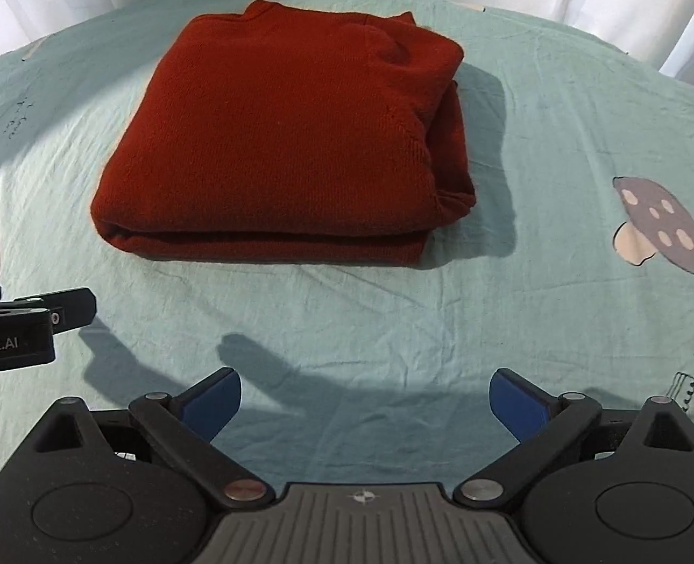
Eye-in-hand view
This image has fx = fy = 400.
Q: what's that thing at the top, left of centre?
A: It's a folded piece of rust-red knit clothing, probably a sweater.
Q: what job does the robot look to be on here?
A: It looks like a clothes-folding job.
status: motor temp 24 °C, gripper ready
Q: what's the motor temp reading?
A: Motor temp is 24 °C.
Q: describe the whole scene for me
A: A folded red knit garment lies on a pale green printed sheet, with white fabric along the top edge. The black gripper's open jaws with blue pads are at the bottom, and part of another black device pokes in from the left. Strong light is throwing shadows across the sheet.
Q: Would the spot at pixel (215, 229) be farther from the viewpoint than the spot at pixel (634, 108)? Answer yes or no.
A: no
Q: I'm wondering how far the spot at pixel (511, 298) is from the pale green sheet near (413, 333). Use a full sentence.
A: The straight-line distance between the pale green sheet near (413, 333) and the spot at pixel (511, 298) is 6.3 cm.
